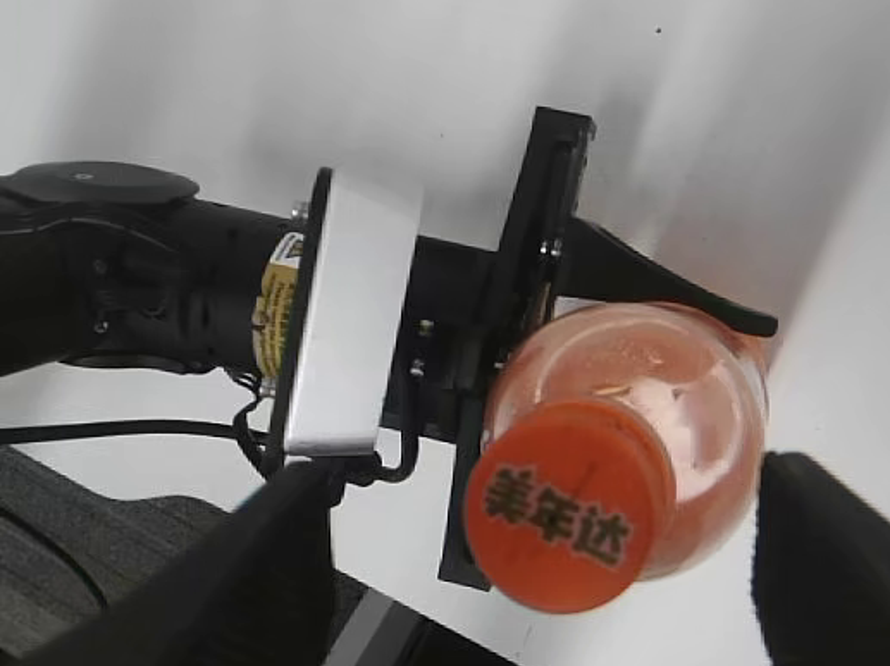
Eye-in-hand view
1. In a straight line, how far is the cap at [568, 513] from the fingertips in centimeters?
0.4 cm
